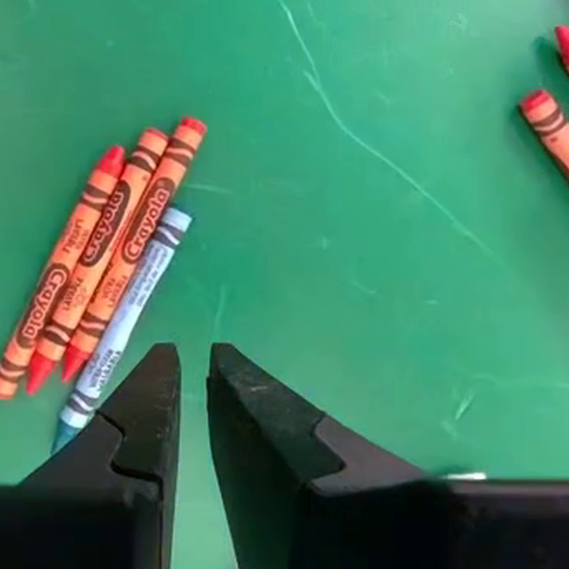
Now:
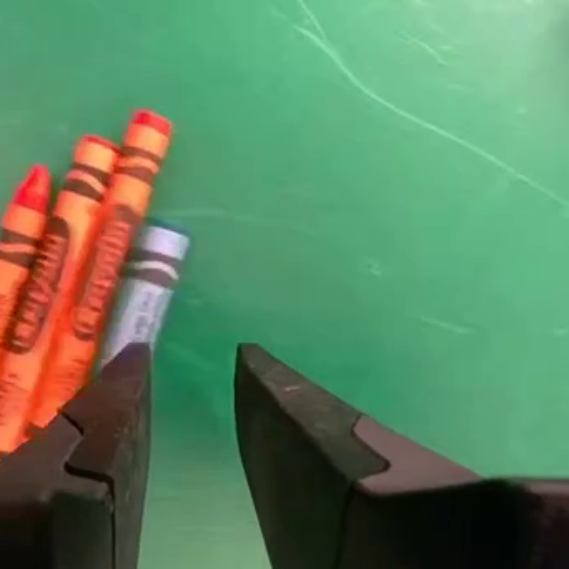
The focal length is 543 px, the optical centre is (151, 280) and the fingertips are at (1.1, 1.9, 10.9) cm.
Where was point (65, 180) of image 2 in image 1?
[131, 157]
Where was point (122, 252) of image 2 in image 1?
[161, 210]
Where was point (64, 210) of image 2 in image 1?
[128, 177]
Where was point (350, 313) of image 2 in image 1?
[299, 270]
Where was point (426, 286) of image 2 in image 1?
[352, 260]
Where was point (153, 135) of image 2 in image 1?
[193, 134]
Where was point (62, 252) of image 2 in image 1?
[122, 205]
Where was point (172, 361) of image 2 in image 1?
[182, 281]
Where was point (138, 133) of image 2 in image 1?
[184, 132]
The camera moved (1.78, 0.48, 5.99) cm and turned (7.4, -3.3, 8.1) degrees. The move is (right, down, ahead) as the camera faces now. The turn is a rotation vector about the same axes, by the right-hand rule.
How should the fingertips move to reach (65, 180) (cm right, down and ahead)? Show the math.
Same point in image 1: (131, 157)
Lens distortion: small
Corrected for the turn = (131, 157) rotated by (-7.4, 3.3, -8.1) degrees = (150, 231)
Disparity in x = 150 - 65 = 85 px
Pixels from centre = 150 - 151 = -1 px
Depth = (focal length * move right - pixels from centre * move ahead) / disparity = (543 * 1.78 - (-1) * 5.99) / 85 = (966.54 - (-5.99)) / 85 = 972.53 / 85 = 11.4 cm
Right of the camera = (x - centre x) * depth / focal length = (65 - 151) * 11.4 / 543 = -1.8 cm
Down from the camera = (y - centre y) * depth / focal length = (180 - 280) * 11.4 / 543 = -2.1 cm
From the fingertips = (right, down, depth) - fingertips = (-1.8, -2.1, 11.4) - (1.1, 1.9, 10.9) = (-2.9, -4.0, 0.5) cm
Between the fingers? no
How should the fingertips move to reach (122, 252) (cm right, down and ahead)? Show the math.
Same point in image 1: (161, 210)
Lens distortion: small
Corrected for the turn = (161, 210) rotated by (-7.4, 3.3, -8.1) degrees = (187, 277)
Disparity in x = 187 - 122 = 65 px
Pixels from centre = 187 - 151 = 36 px
Depth = (focal length * move right - pixels from centre * move ahead) / disparity = (543 * 1.78 - 36 * 5.99) / 65 = (966.54 - 215.64) / 65 = 750.9 / 65 = 11.6 cm
Right of the camera = (x - centre x) * depth / focal length = (122 - 151) * 11.6 / 543 = -0.6 cm
Down from the camera = (y - centre y) * depth / focal length = (252 - 280) * 11.6 / 543 = -0.6 cm
From the fingertips = (right, down, depth) - fingertips = (-0.6, -0.6, 11.6) - (1.1, 1.9, 10.9) = (-1.7, -2.5, 0.7) cm
Between the fingers? no
